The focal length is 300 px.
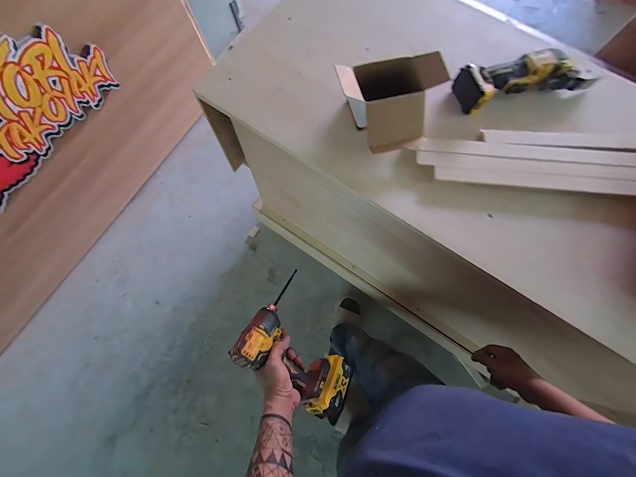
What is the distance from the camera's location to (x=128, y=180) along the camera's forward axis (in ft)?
4.936

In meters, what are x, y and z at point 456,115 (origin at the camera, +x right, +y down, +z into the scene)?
(0.303, -0.270, 0.651)

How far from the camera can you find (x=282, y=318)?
135.3 cm

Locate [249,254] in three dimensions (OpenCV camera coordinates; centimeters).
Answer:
(-33.2, 7.8, 143.8)

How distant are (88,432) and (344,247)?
131.3 cm

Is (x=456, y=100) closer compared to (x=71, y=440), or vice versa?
(x=456, y=100)

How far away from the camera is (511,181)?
0.583 meters

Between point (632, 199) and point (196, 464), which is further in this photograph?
point (196, 464)

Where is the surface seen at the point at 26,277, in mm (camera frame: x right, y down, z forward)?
(-1323, 178, 1348)

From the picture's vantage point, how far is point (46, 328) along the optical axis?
4.366ft

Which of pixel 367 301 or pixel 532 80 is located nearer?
pixel 532 80

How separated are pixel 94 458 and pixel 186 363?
48.7cm

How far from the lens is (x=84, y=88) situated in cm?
109.8

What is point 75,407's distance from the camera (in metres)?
1.256

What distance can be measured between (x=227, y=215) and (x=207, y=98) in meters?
0.876

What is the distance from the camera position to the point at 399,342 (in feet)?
4.271

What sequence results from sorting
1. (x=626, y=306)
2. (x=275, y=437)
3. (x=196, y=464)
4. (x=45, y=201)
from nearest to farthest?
(x=275, y=437), (x=626, y=306), (x=196, y=464), (x=45, y=201)

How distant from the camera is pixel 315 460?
3.793 ft

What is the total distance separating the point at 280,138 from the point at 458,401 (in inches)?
21.99

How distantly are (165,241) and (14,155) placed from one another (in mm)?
591

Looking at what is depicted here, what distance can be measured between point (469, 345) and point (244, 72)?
114.5 cm

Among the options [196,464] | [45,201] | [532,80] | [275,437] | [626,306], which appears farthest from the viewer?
[45,201]

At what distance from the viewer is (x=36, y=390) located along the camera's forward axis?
1.268 m
